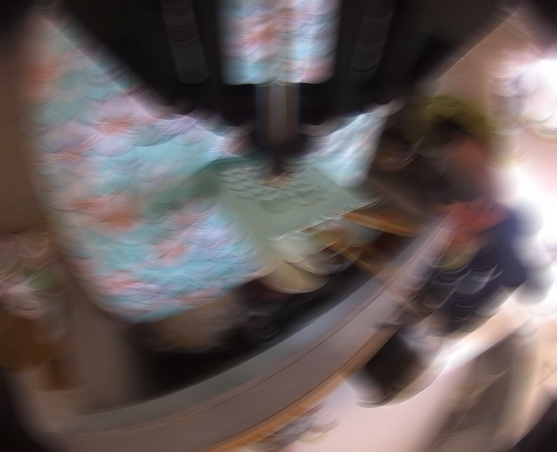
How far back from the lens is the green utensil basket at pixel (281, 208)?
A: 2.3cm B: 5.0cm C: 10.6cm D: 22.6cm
D
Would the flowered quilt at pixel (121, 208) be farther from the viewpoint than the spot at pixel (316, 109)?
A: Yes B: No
A
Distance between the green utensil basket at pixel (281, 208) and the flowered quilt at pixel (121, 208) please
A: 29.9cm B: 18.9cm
B
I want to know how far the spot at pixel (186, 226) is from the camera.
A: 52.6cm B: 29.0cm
B
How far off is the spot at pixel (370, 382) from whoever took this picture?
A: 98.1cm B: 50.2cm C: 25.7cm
B
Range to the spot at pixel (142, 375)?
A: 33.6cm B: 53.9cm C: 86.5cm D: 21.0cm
A
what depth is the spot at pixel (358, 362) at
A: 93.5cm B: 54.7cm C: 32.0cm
C
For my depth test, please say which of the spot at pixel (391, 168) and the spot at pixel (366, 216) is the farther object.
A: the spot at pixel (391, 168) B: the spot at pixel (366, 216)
A
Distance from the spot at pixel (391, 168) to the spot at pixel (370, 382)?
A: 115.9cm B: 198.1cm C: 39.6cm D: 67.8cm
A
